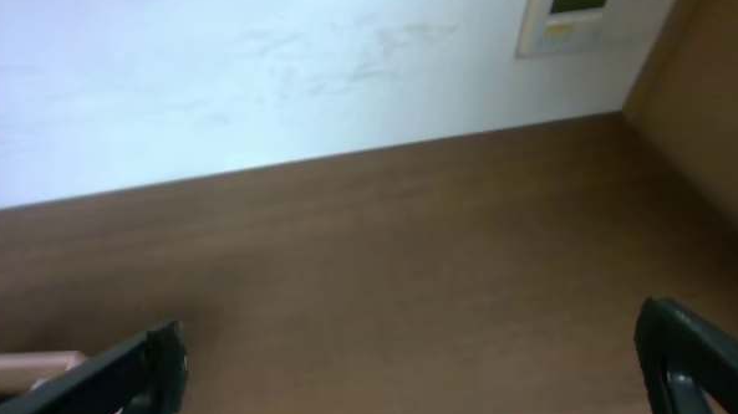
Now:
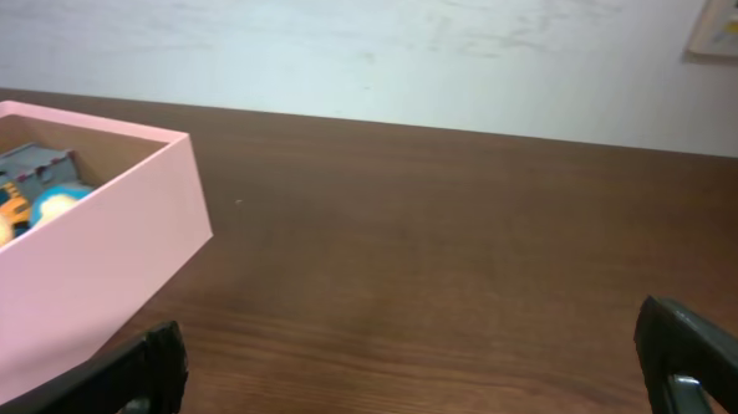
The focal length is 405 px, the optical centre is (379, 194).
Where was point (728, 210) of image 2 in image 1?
[562, 197]
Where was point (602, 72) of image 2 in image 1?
[450, 82]
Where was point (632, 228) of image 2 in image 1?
[491, 247]
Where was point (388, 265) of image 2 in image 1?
[299, 368]
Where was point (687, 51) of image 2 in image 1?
[518, 53]
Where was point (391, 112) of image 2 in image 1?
[263, 157]
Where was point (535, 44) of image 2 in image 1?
[383, 72]
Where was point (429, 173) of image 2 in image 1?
[315, 232]
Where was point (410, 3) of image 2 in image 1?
[246, 63]
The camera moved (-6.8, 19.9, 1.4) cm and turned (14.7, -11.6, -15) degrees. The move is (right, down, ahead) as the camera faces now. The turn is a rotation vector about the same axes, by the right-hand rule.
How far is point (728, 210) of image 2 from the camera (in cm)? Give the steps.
Match in image 1: (562, 197)
Lens distortion: small
Without the rotation = (562, 197) rotated by (-14.7, 11.6, 15) degrees = (662, 379)
Disparity in y = 379 - 210 = 169 px
Pixels from centre = 379 - 194 = 185 px
Depth = (focal length * move down - pixels from centre * move ahead) / disparity = (405 * 19.9 - 185 * 1.4) / 169 = (8059.5 - 259) / 169 = 7800.5 / 169 = 46.2 cm
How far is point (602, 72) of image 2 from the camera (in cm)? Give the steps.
Match in image 1: (450, 82)
Lens distortion: small
Without the rotation = (450, 82) rotated by (-14.7, 11.6, 15) degrees = (549, 218)
Disparity in y = 218 - 72 = 146 px
Pixels from centre = 218 - 194 = 24 px
Depth = (focal length * move down - pixels from centre * move ahead) / disparity = (405 * 19.9 - 24 * 1.4) / 146 = (8059.5 - 33.6) / 146 = 8025.9 / 146 = 55.0 cm
